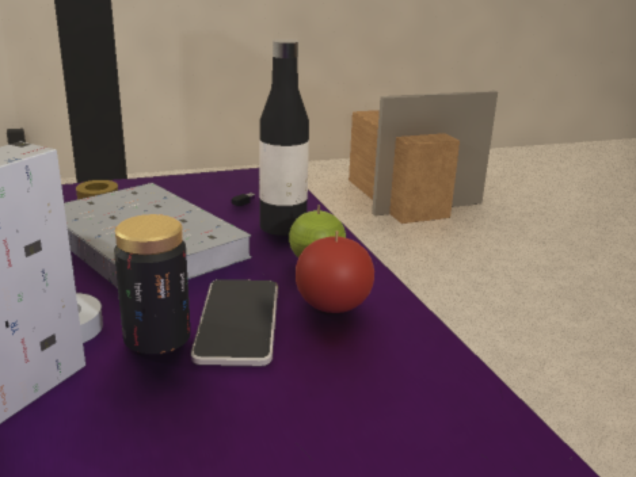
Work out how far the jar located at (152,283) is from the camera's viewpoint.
roughly 54.1 cm
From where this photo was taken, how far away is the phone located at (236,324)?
roughly 61.2 cm
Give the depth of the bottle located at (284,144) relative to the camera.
roughly 77.3 cm
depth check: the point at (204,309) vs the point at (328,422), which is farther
the point at (204,309)
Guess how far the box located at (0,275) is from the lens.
roughly 46.0 cm
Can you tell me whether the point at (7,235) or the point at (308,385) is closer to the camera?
the point at (7,235)
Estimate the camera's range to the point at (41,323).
roughly 50.3 cm
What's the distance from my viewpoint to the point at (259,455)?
roughly 46.9 cm
